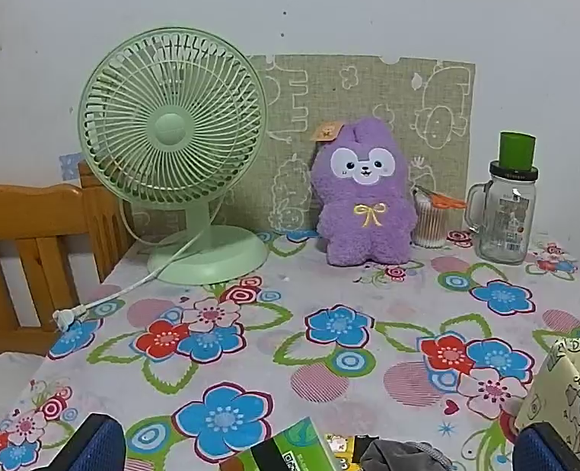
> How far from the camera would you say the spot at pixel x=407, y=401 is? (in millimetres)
381 millimetres.
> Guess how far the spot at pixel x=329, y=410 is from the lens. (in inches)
14.8 inches.
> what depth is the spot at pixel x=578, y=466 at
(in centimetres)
7.5 centimetres.
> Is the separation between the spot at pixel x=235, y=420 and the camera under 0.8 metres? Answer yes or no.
Yes.
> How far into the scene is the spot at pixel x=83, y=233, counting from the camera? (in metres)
0.740 metres.
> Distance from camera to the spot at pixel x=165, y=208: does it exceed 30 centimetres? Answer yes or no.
Yes.
